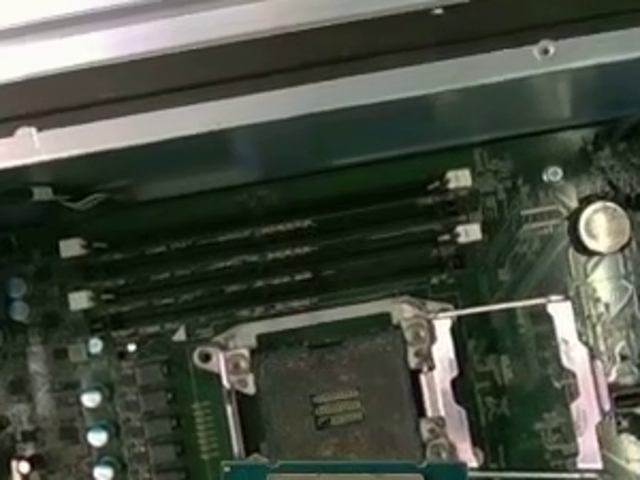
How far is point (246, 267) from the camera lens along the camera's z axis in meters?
0.329

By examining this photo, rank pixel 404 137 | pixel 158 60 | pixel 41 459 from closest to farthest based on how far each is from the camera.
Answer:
pixel 158 60, pixel 404 137, pixel 41 459

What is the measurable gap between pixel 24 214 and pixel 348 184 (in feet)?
0.404

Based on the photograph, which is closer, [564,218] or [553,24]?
[553,24]

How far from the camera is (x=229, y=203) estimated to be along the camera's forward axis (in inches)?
13.01

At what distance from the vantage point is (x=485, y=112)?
27.8 centimetres

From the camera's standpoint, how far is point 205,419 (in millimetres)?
325

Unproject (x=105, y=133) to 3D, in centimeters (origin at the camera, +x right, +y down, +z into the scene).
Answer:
(-4.7, -2.3, 18.3)

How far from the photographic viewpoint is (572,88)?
0.859ft

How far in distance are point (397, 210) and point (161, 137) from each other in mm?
161

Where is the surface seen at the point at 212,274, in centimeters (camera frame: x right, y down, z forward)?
(-4.2, 1.3, 32.8)

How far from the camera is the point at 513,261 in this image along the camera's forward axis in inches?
13.07

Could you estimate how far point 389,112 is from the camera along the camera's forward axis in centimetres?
25.1

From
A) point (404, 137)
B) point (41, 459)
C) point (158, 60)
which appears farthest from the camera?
point (41, 459)

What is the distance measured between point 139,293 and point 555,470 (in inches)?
6.85

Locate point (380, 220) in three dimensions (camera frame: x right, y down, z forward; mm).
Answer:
(23, -7, 330)

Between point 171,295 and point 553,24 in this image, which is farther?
point 171,295

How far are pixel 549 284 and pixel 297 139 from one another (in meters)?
0.124

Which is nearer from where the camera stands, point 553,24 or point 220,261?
point 553,24

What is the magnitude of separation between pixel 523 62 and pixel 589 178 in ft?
0.534

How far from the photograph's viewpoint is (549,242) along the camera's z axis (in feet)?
1.092

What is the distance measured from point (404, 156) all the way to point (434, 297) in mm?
56

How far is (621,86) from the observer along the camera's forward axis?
0.273m
